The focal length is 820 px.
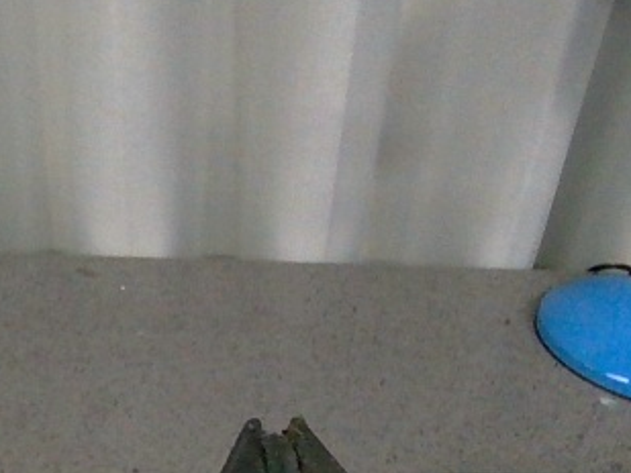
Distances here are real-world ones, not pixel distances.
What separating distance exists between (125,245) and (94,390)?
0.16 meters

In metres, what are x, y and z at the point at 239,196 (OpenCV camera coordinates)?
(-0.059, -0.030, 0.629)

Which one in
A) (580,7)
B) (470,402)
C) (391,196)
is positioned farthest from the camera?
(391,196)

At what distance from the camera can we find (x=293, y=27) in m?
0.56

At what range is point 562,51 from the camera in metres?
0.59

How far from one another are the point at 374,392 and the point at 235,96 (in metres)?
0.23

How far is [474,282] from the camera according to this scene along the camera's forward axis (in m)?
0.65

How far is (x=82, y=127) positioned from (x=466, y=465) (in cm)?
34.1

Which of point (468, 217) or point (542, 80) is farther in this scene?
point (468, 217)

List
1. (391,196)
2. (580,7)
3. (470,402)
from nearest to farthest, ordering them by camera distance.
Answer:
(470,402) < (580,7) < (391,196)

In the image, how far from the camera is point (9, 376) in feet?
1.57

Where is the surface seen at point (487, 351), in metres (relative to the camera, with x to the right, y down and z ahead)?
(0.114, 0.078, 0.570)

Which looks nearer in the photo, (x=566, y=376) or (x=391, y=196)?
(x=566, y=376)

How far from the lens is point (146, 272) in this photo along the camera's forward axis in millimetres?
606

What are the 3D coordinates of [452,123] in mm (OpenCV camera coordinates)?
(99, -84, 635)

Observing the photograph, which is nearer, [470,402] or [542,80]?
[470,402]

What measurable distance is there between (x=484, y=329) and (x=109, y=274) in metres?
0.28

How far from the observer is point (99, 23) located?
20.83 inches

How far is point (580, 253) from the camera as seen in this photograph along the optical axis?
699mm

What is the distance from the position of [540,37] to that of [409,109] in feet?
0.32

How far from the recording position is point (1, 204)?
0.60m

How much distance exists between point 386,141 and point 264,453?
545 mm

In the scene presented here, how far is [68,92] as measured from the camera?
1.845ft
